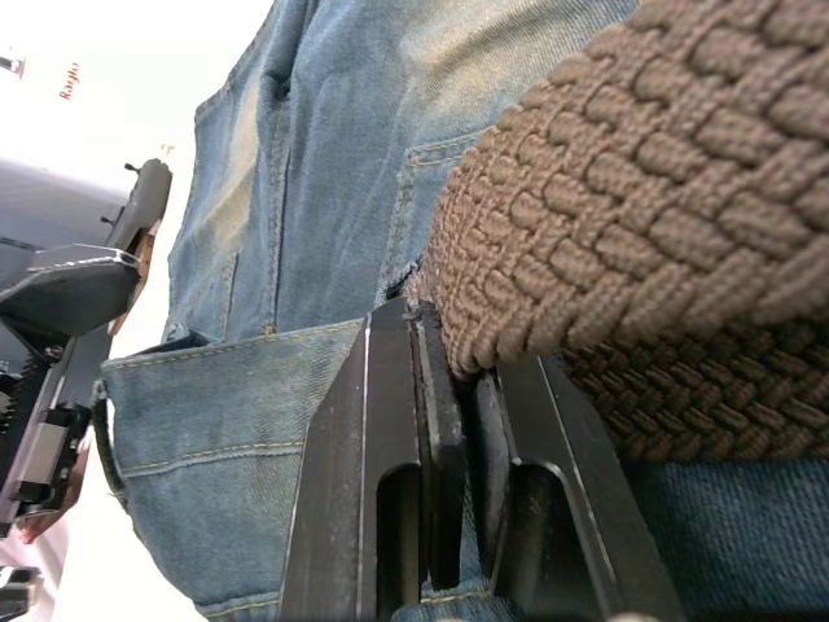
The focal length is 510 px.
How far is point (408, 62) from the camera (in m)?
0.204
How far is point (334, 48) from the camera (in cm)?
23.6
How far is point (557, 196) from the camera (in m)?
0.060
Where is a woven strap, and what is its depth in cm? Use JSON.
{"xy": [553, 259], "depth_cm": 5.9}
